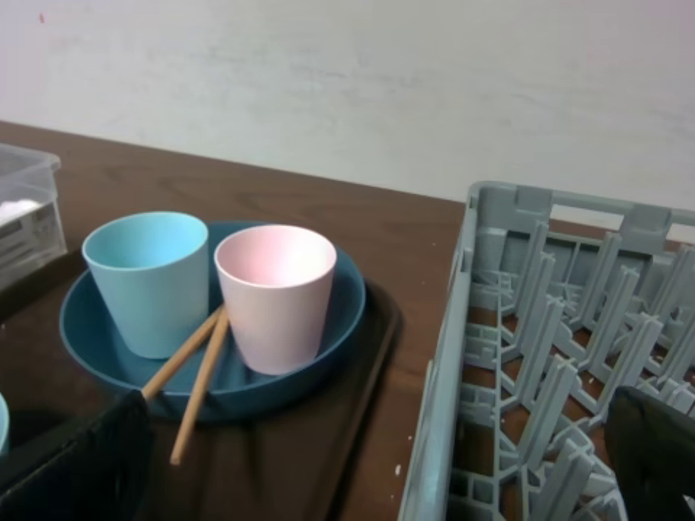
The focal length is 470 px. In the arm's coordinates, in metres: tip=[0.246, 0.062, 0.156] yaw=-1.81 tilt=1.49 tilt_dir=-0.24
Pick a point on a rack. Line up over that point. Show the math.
Rack: pixel (561, 362)
Where the gripper would land: below the picture
Gap right in the picture ≈ 0.095 m
Gap up in the picture ≈ 0.104 m
Picture right, in the arm's axes = (cos(yaw), sin(yaw)) = (cos(-1.81), sin(-1.81)) = (-0.237, -0.972)
Picture up, in the arm's axes = (-sin(yaw), cos(yaw)) = (0.972, -0.237)
Move = gap right · picture right + gap up · picture up = 0.095 · (-0.237, -0.972) + 0.104 · (0.972, -0.237) = (0.079, -0.117) m
New position = tip + move = (0.246, 0.062) + (0.079, -0.117) = (0.325, -0.055) m
Length of the move = √(0.079² + (-0.117)²) = 0.141 m
Lined up before the move (within 0.02 m)? 0.141 ≥ 0.02, so no
